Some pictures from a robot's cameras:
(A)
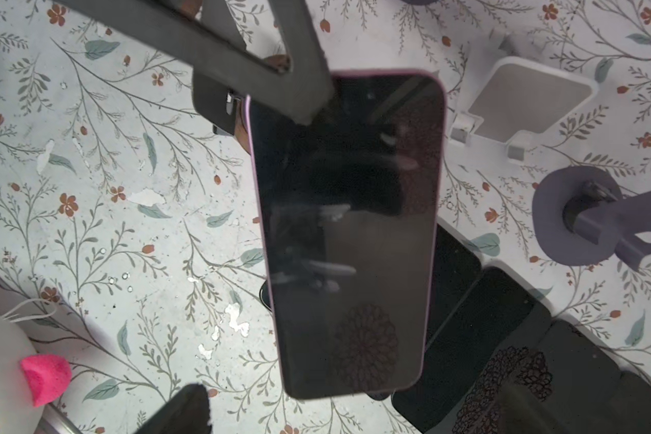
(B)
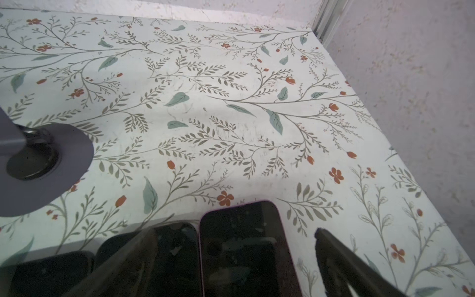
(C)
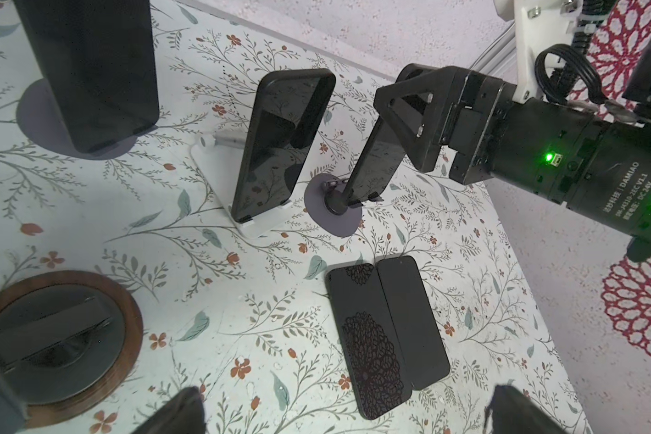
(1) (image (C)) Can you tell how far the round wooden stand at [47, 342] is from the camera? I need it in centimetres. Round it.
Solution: 18 cm
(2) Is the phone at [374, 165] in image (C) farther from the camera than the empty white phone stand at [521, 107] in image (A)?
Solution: yes
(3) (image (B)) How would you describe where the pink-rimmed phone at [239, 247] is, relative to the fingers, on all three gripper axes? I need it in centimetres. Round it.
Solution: 0 cm to the right, then 4 cm down, then 2 cm forward
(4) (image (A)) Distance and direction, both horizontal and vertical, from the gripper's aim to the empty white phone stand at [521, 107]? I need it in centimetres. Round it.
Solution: 12 cm to the right, then 4 cm up
